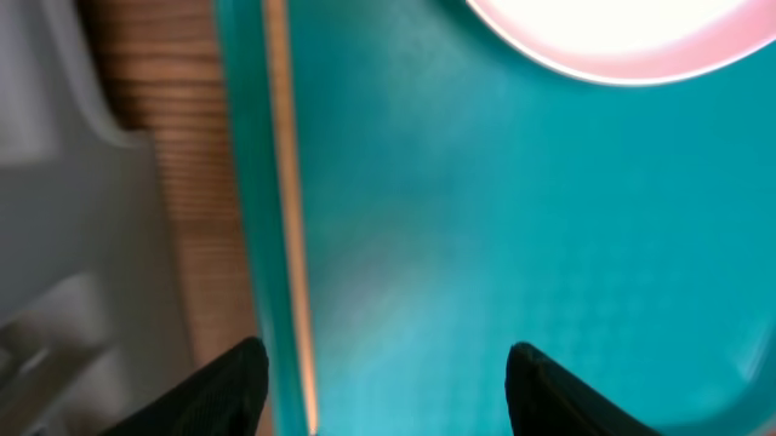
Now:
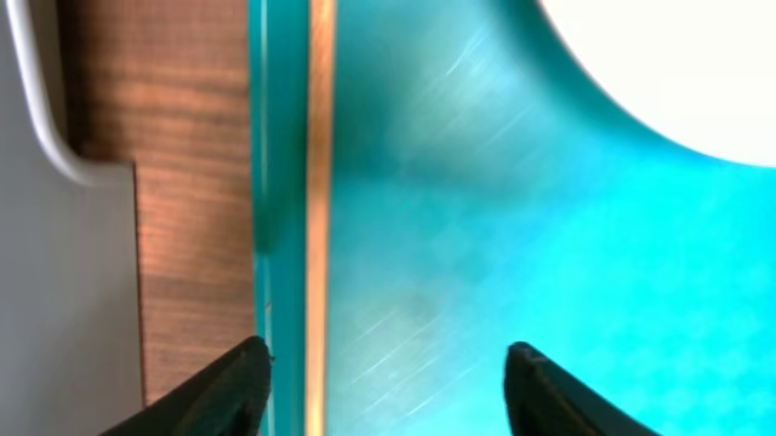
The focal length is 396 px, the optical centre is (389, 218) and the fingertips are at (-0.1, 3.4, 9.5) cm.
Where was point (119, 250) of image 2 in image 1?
[153, 199]
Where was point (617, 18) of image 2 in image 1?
out of view
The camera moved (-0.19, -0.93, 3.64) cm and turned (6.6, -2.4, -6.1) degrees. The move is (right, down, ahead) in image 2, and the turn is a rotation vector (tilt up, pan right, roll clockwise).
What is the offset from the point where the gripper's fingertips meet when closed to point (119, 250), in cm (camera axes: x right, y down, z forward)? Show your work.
In image 1: (153, 199)
Lens distortion: small
Without the rotation = (153, 199) rotated by (-6.6, 2.4, 6.1) degrees = (176, 221)
Shift in x = 176 - 119 = 57 px
Pixels from centre = 176 - 389 = -213 px
Depth = (focal length · move right - pixels from centre · move ahead) / shift = (396 · (-0.19) - (-213) · 3.64) / 57 = (-75.24 - (-775.32)) / 57 = 700.08 / 57 = 12.3 cm
Right of the camera = (x - centre x) · depth / focal length = (119 - 389) · 12.3 / 396 = -8.4 cm
Down from the camera = (y - centre y) · depth / focal length = (250 - 218) · 12.3 / 396 = 1.0 cm
From the fingertips = (right, down, depth) - fingertips = (-8.4, 1.0, 12.3) - (-0.1, 3.4, 9.5) = (-8.3, -2.4, 2.8) cm
Between the fingers? no
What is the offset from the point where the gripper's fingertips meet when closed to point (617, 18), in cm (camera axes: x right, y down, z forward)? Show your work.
In image 1: out of view, so can't triangulate
Estimated depth ≈ 11.5 cm
Right of the camera = (x - centre x) · depth / focal length = (617 - 389) · 11.5 / 396 = 6.6 cm
Down from the camera = (y - centre y) · depth / focal length = (18 - 218) · 11.5 / 396 = -5.8 cm
From the fingertips = (right, down, depth) - fingertips = (6.6, -5.8, 11.5) - (-0.1, 3.4, 9.5) = (6.7, -9.2, 2.0) cm
Between the fingers? no
